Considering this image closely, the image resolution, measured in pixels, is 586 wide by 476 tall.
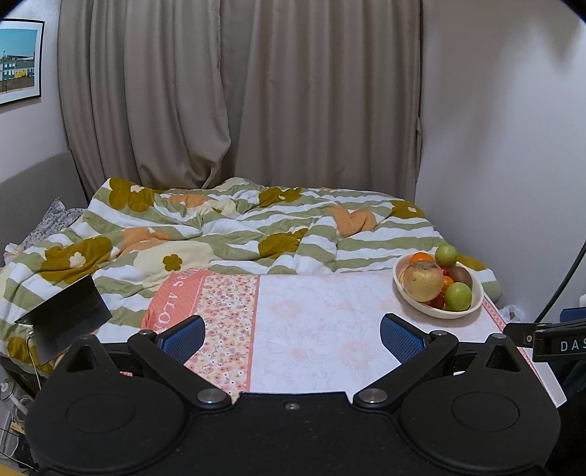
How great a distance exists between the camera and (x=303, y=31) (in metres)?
1.092

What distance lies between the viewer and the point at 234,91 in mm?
1251

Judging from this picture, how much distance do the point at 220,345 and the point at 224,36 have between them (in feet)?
4.864

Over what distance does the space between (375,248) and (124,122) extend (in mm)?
1475

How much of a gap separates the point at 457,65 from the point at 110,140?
1.889 meters

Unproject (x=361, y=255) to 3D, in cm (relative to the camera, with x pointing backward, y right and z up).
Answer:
(-95.6, 24.5, -0.2)

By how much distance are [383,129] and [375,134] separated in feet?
0.186

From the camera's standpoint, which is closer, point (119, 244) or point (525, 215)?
point (525, 215)

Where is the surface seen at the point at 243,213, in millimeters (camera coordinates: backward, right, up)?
(-1217, -222, 190)

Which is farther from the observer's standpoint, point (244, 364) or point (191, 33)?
point (191, 33)

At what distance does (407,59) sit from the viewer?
1.144 m

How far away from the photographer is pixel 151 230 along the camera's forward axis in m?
0.969

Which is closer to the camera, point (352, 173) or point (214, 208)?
point (214, 208)

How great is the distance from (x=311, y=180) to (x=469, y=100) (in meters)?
1.014

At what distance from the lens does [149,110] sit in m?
1.170

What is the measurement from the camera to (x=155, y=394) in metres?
0.056

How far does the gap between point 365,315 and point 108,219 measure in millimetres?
1105

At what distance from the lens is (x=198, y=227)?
41.77 inches

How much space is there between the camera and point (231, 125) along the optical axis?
1.343 m

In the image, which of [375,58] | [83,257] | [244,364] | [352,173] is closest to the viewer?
[244,364]

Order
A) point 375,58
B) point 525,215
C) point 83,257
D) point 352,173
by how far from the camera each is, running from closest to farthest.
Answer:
point 525,215
point 83,257
point 375,58
point 352,173

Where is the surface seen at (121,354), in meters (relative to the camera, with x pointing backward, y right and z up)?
(-0.083, -0.064, -0.037)

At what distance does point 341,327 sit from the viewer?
0.429 metres
